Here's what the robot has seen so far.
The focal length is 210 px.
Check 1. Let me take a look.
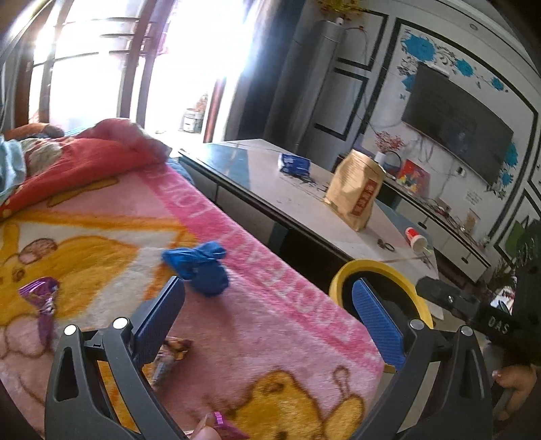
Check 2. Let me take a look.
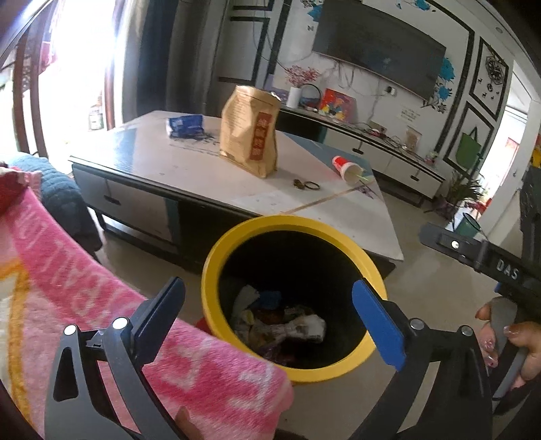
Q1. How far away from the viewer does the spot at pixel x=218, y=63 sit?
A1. 160.3 cm

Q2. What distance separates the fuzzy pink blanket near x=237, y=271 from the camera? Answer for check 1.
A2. 26.2 cm

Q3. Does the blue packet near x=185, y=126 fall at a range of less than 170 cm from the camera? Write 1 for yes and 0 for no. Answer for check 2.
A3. 1

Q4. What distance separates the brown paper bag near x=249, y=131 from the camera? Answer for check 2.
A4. 53.5 cm

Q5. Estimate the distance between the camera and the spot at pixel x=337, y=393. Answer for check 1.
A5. 15.4 cm

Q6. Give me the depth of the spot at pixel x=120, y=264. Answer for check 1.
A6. 20.2 cm

